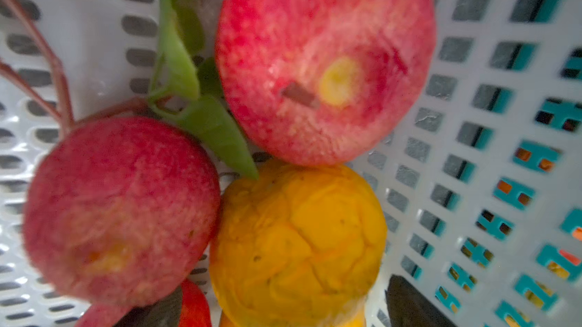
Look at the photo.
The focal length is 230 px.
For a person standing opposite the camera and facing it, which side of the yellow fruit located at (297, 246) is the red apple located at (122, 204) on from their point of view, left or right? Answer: right
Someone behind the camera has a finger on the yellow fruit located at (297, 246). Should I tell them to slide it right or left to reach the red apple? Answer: left
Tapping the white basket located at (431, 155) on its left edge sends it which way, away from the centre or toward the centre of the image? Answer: away from the centre
